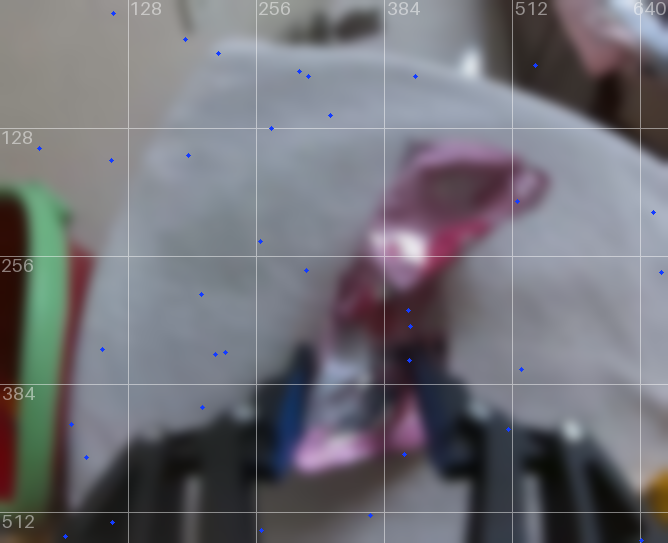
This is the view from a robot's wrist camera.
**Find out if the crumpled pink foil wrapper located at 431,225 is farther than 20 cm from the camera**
No.

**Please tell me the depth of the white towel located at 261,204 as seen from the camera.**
About 15.1 cm.

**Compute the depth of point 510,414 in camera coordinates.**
About 12.0 cm.

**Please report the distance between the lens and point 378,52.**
About 82.9 cm.

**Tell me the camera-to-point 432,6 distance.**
About 96.2 cm.

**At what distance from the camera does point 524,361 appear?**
About 12.7 cm.

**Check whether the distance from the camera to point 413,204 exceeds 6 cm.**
Yes.

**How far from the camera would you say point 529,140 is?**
About 16.5 cm.

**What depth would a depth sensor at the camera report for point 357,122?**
About 16.6 cm.

